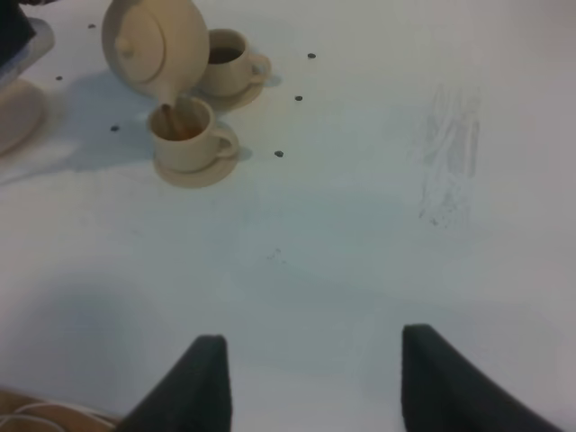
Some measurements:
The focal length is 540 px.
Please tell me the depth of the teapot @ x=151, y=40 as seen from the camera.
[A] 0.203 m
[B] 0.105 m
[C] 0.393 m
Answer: C
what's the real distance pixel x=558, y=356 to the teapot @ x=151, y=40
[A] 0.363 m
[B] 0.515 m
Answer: A
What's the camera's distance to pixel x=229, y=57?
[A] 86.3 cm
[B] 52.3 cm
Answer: B
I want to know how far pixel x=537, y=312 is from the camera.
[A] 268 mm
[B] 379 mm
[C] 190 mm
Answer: B
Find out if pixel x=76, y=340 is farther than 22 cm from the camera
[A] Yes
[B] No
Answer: A
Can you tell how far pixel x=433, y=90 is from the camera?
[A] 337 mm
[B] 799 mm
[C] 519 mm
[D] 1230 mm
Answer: C
